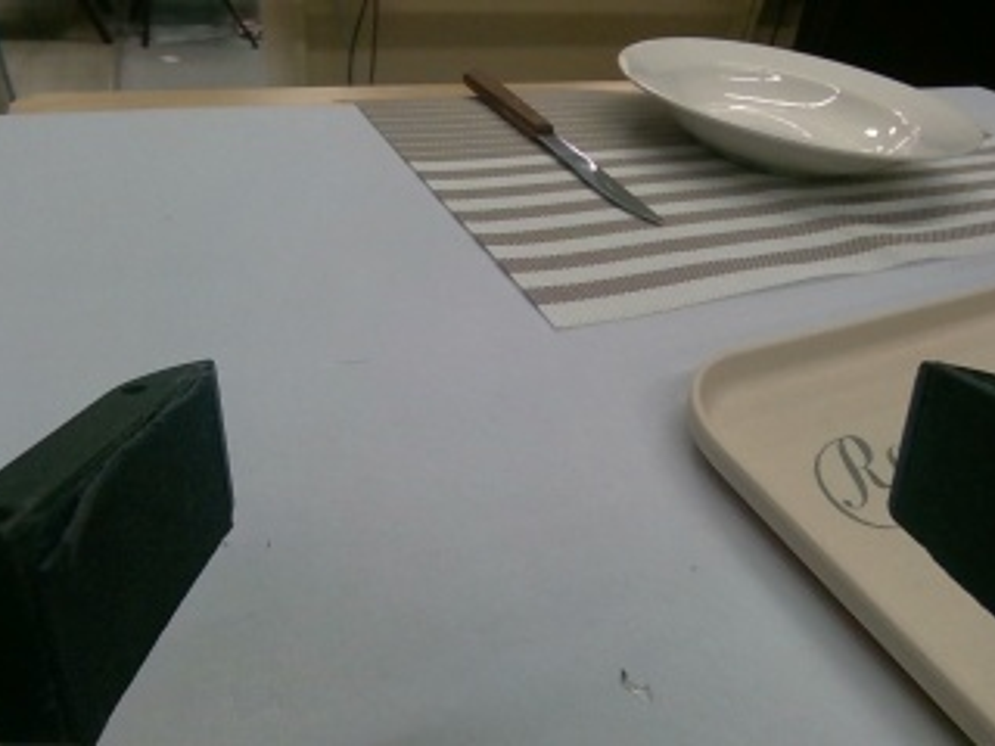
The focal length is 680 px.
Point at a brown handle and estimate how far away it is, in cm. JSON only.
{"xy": [505, 101], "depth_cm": 41.7}
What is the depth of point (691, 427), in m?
0.192
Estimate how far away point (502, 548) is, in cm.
16.6
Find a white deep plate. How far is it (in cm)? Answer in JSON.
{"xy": [797, 113], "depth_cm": 45.5}
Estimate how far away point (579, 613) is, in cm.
15.4
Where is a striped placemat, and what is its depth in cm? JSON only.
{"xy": [760, 231], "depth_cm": 32.6}
